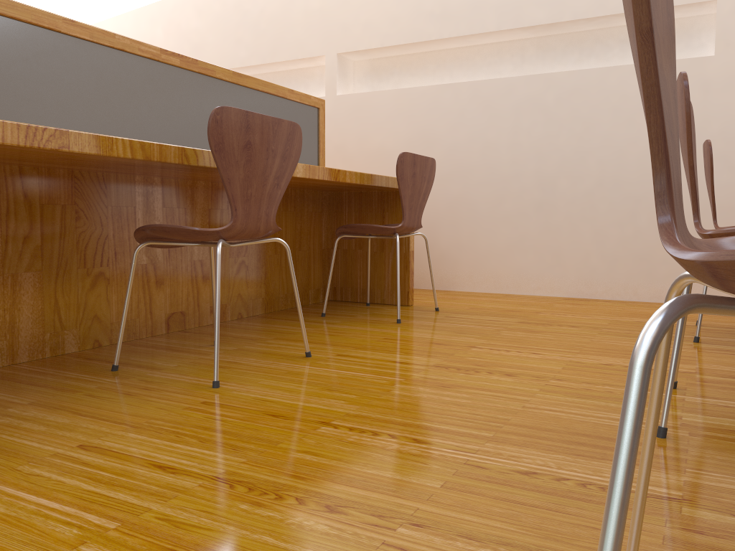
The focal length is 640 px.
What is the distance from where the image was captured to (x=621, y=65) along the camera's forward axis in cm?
325

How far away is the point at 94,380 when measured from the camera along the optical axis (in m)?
1.62

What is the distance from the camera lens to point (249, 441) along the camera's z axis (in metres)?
1.17

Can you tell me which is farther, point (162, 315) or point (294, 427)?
point (162, 315)

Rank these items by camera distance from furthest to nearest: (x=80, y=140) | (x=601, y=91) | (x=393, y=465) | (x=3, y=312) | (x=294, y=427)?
1. (x=601, y=91)
2. (x=3, y=312)
3. (x=80, y=140)
4. (x=294, y=427)
5. (x=393, y=465)

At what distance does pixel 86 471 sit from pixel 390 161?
10.2 feet

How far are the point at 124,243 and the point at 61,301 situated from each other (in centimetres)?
29

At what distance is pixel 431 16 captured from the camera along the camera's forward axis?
3.71m

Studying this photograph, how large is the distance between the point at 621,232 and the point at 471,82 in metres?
1.18

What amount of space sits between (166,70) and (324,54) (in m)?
1.95

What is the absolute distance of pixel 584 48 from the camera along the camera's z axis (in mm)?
3534

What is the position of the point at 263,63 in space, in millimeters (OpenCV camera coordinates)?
(-701, -1433, 4300)

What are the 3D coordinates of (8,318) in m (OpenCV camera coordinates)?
(-1.00, 0.12, 1.77)

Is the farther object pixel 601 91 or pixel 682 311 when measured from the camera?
pixel 601 91

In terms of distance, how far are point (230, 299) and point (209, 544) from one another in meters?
1.85

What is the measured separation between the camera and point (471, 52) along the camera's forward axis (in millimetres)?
3839

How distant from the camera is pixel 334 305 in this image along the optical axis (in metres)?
3.10

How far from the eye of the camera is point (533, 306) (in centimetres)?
308

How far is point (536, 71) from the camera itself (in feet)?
12.0

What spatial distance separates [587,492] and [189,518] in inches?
22.9

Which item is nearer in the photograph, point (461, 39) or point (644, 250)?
point (644, 250)

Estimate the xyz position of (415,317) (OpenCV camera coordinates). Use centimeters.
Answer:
(21, 18, 271)

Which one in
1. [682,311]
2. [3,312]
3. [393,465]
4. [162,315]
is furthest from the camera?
[162,315]
